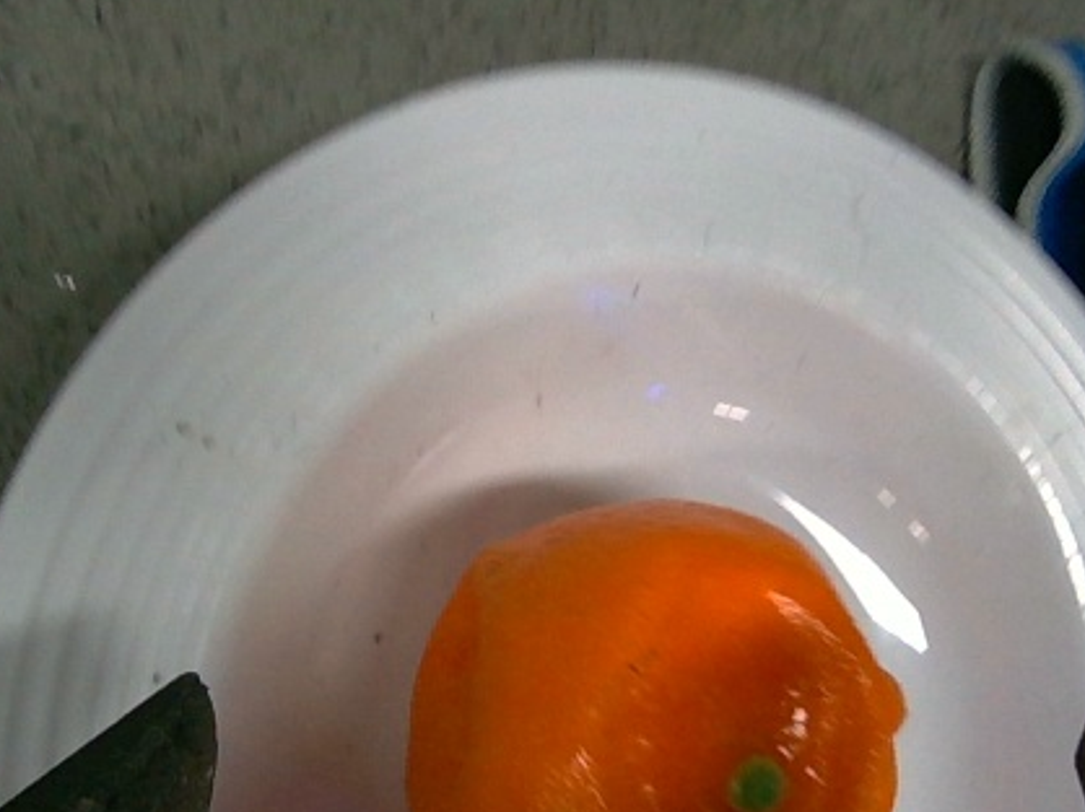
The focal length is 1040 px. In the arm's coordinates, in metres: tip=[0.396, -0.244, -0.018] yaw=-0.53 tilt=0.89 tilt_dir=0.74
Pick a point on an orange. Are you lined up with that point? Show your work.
Orange: at (658, 712)
Where the gripper would land, going straight down: (562, 765)
Error right in the image ~ 0.011 m
Error up in the image ~ 0.007 m
Image right, in the arm's axes = (cos(yaw), sin(yaw)) = (cos(-0.53), sin(-0.53)) = (0.863, -0.506)
Image up, in the arm's axes = (-sin(yaw), cos(yaw)) = (0.506, 0.863)
Move = error right * image right + error up * image up = 0.011 * (0.863, -0.506) + 0.007 * (0.506, 0.863) = (0.013, 0.000) m
New position = tip + move = (0.396, -0.244) + (0.013, 0.000) = (0.409, -0.244) m
Length of the move = sqrt(0.013**2 + 0.000**2) = 0.013 m
Lined up (within 0.02 m)? 0.013 < 0.02, so yes
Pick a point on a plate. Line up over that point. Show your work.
Plate: at (541, 294)
Where the gripper would land, going straight down: (562, 765)
Error right in the image ~ 0.005 m, ignoring height (the point only appears left of the landing spot because of the viewpoint)
Error up in the image ~ 0.075 m
Image right, in the arm's axes = (cos(yaw), sin(yaw)) = (cos(-0.53), sin(-0.53)) = (0.863, -0.506)
Image up, in the arm's axes = (-sin(yaw), cos(yaw)) = (0.506, 0.863)
Move = error right * image right + error up * image up = 0.005 * (0.863, -0.506) + 0.075 * (0.506, 0.863) = (0.042, 0.062) m
New position = tip + move = (0.396, -0.244) + (0.042, 0.062) = (0.438, -0.182) m
Length of the move = sqrt(0.042**2 + 0.062**2) = 0.075 m
Lined up already (within 0.02 m)? 0.075 >= 0.02, so no
